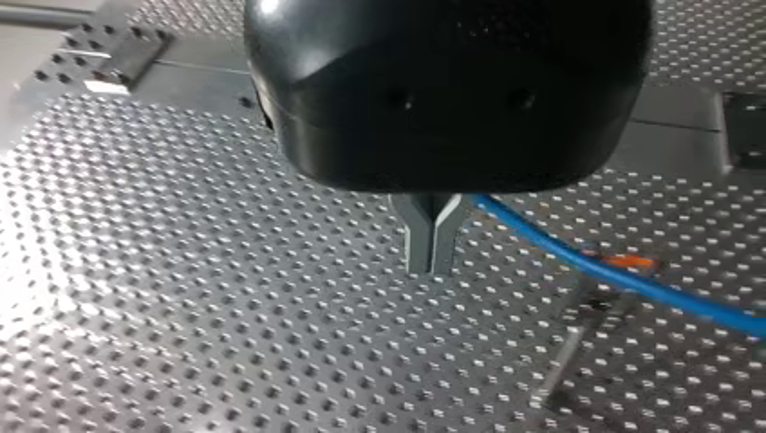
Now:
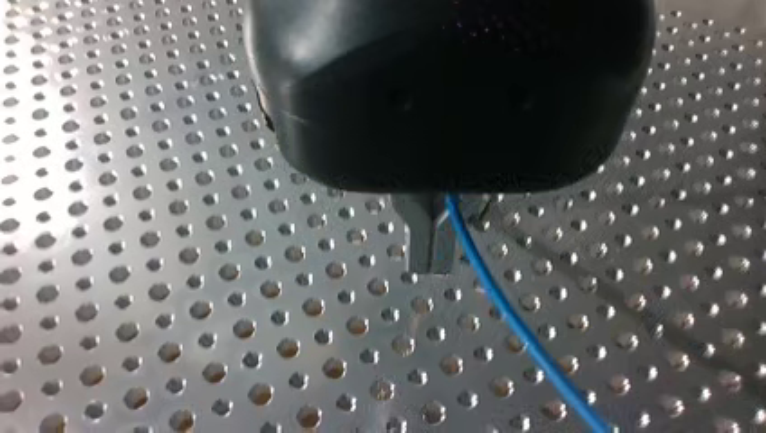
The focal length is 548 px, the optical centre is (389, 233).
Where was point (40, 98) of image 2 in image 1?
[213, 365]
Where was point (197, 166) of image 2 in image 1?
[351, 404]
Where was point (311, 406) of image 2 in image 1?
out of view
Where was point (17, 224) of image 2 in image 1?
out of view
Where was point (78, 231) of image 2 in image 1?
out of view
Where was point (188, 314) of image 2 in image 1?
out of view
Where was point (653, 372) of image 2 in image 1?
out of view
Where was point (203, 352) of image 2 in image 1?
out of view
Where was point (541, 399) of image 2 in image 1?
out of view
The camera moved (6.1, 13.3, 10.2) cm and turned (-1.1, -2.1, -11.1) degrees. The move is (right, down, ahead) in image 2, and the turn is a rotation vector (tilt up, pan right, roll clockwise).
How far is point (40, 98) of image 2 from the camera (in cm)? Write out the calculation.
In image 1: (213, 365)
Lens distortion: small
With the camera's turn undone = (213, 365) rotated by (1.1, 2.1, 11.1) degrees = (215, 319)
Parallax in y = 319 - 98 = 221 px
Pixels from centre = 319 - 233 = 86 px
Depth = (focal length × move down - pixels from centre × move ahead) / parallax = (548 × 13.3 - 86 × 10.2) / 221 = (7288.4 - 877.2) / 221 = 6411.2 / 221 = 29.0 cm
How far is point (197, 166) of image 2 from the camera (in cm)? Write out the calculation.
In image 1: (351, 404)
Lens distortion: small
With the camera's turn undone = (351, 404) rotated by (1.1, 2.1, 11.1) degrees = (340, 384)
Parallax in y = 384 - 166 = 218 px
Pixels from centre = 384 - 233 = 151 px
Depth = (focal length × move down - pixels from centre × move ahead) / parallax = (548 × 13.3 - 151 × 10.2) / 218 = (7288.4 - 1540.2) / 218 = 5748.2 / 218 = 26.4 cm
